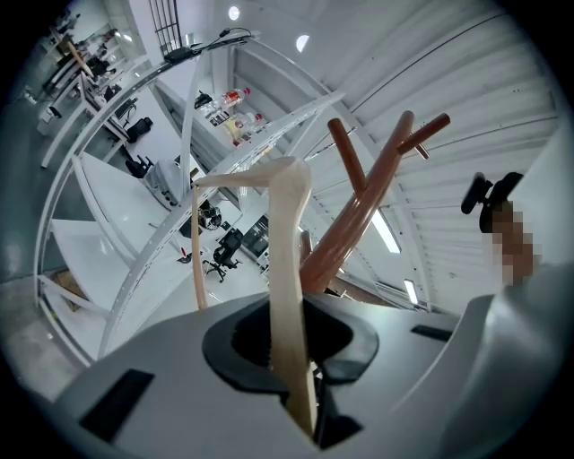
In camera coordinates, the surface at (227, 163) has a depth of 0.30m.
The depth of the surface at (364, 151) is 1.25m.
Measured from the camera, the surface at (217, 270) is 2.94m away.
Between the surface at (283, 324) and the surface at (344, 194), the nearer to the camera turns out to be the surface at (283, 324).
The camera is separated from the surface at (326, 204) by 3.10m.
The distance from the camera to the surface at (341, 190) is 2.37m.
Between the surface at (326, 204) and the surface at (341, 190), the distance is 0.75m.
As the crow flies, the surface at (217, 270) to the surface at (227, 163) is 3.26m.
